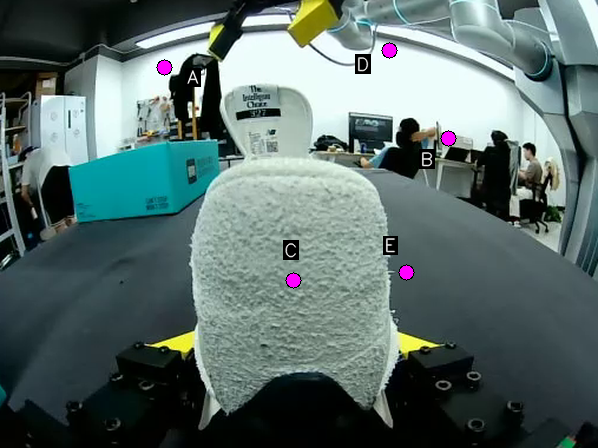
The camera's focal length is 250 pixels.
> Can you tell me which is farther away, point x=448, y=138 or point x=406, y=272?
Point x=448, y=138.
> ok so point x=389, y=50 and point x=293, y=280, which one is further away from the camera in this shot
Point x=389, y=50.
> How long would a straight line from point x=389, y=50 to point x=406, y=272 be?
Approx. 3.7 m.
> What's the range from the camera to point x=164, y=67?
Approx. 2.6 m.
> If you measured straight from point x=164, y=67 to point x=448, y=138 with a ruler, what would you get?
Approx. 4.1 m.
